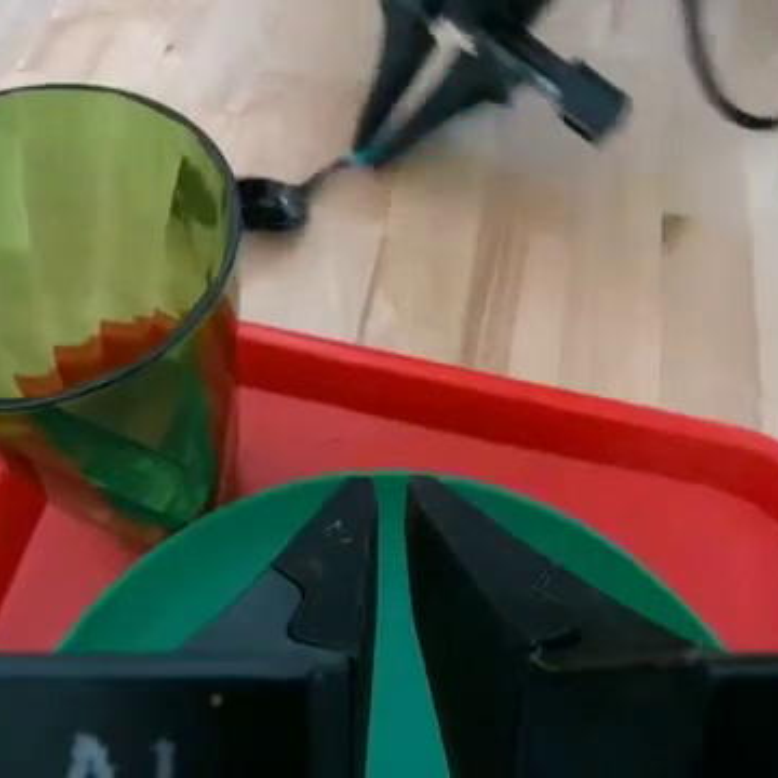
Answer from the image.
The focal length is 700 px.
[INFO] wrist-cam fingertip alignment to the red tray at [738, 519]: 155 mm to the right, 88 mm down.
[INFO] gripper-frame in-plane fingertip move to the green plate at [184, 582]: 60 mm to the left, 88 mm down.
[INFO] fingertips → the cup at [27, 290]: 140 mm.
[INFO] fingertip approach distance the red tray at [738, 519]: 152 mm.
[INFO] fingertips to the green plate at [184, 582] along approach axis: 108 mm.
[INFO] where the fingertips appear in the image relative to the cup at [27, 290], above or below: Below.
